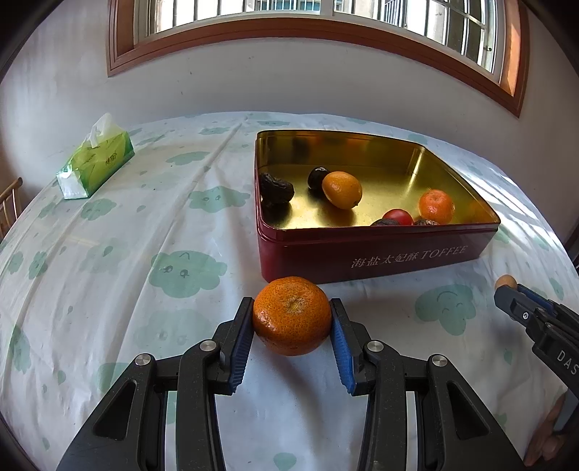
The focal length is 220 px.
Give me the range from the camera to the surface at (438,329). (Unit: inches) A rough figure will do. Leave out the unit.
5

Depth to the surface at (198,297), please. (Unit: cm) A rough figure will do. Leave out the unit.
14

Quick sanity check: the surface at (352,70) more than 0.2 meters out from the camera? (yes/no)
yes

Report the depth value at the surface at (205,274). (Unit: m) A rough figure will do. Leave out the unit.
0.16

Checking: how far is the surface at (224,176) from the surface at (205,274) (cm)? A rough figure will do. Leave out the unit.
14

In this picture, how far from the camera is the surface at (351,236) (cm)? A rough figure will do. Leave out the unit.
12

